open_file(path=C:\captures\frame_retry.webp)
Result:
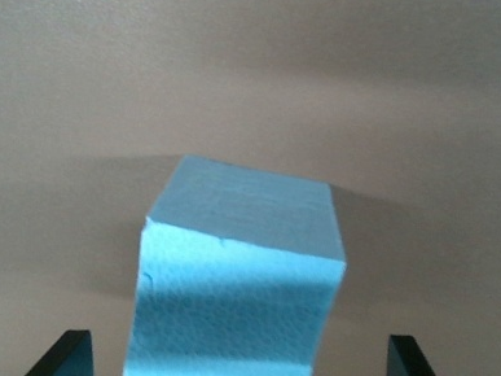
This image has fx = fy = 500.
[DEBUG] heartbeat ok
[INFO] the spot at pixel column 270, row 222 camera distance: 6.0 inches
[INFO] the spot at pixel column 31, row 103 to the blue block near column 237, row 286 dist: 4.4 inches
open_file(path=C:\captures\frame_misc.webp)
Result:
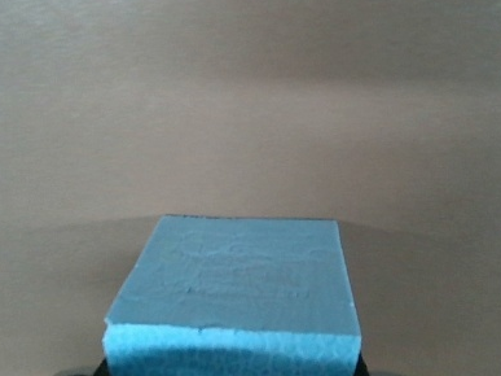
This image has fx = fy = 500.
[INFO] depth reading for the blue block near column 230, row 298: 4.9 inches
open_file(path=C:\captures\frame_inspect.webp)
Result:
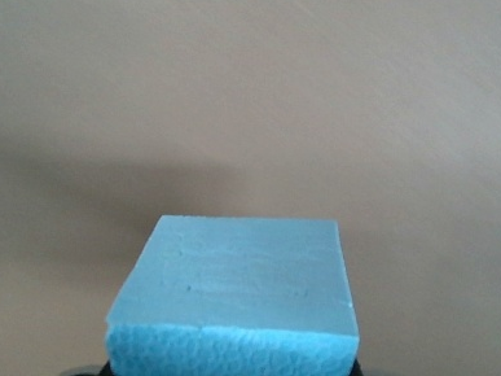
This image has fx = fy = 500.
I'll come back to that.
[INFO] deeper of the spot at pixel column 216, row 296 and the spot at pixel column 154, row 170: the spot at pixel column 154, row 170
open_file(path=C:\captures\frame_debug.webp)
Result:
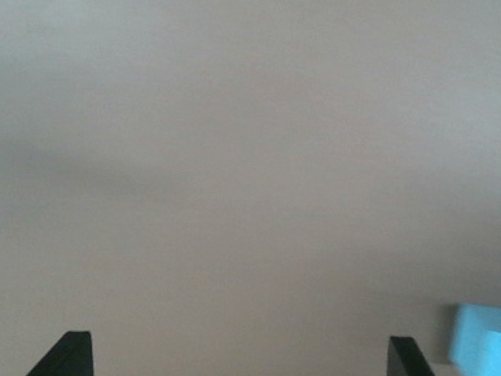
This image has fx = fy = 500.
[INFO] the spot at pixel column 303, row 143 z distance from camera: 18.2 inches
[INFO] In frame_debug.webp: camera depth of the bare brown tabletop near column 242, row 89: 18.0 inches
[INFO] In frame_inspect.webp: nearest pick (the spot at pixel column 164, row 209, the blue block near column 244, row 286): the blue block near column 244, row 286
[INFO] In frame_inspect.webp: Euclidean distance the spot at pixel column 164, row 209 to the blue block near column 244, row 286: 5.1 inches
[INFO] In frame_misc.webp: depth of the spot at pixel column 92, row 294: 7.1 inches
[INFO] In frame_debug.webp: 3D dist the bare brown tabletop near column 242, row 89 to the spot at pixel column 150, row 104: 3.4 inches
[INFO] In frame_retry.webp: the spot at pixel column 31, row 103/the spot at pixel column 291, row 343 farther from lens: the spot at pixel column 31, row 103
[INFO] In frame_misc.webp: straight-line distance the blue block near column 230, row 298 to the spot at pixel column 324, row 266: 1.2 inches
